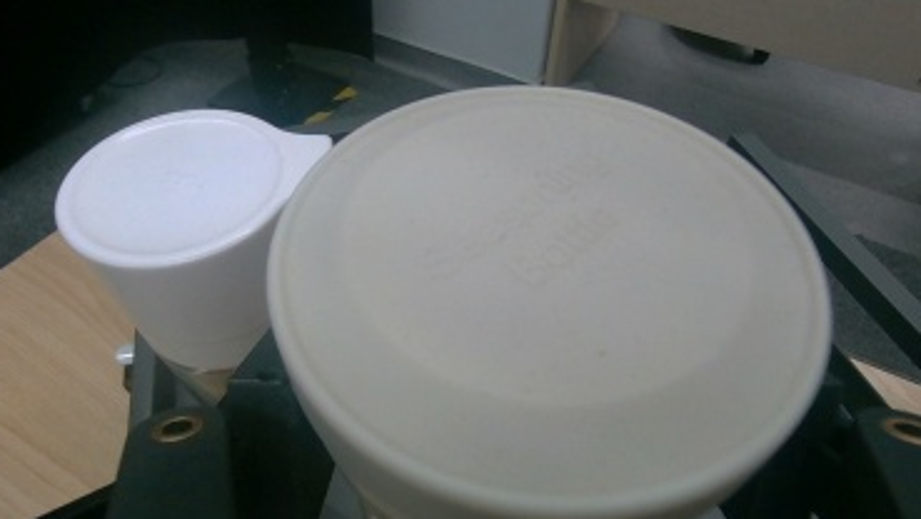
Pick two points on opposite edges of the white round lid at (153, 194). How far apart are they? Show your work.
True size ≈ 6.4 cm
Edges: (57, 222), (328, 144)
Apparent size = √((328 - 57)² + (222 - 144)²) = 282 px
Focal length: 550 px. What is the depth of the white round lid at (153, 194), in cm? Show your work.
Depth = focal length · true size / apparent size = 550 · 6.4 / 282 = 12.5 cm
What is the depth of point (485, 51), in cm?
160.4
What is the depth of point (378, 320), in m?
0.061
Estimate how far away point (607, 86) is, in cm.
172.4
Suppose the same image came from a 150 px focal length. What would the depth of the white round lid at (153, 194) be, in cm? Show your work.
Depth = focal length · true size / apparent size = 150 · 6.4 / 282 = 3.4 cm
